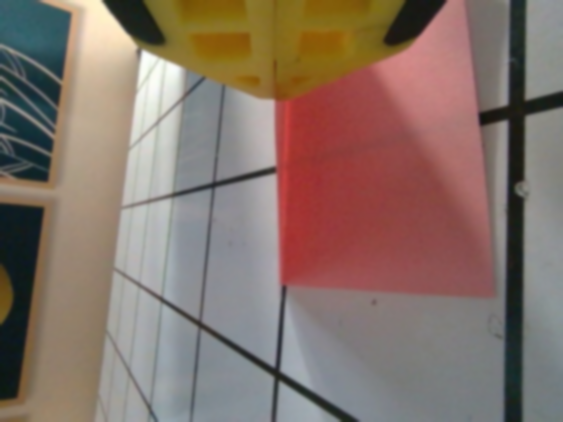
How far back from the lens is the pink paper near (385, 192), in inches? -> About 4.8 inches from the camera.
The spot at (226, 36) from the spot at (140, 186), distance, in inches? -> Straight line: 17.4 inches.
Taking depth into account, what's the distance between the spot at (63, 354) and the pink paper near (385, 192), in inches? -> Around 25.9 inches.
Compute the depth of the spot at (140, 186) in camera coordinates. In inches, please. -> Somewhere near 18.7 inches.
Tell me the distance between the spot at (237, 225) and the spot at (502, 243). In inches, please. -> They're about 6.0 inches apart.
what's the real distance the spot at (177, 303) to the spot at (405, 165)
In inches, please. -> My estimate is 9.3 inches.
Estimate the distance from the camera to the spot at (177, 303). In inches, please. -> About 11.5 inches.
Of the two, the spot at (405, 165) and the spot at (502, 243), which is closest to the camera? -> Going with the spot at (502, 243).
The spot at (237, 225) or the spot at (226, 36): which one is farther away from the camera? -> Probably the spot at (237, 225).
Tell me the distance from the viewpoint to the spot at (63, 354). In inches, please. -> Approximately 22.7 inches.
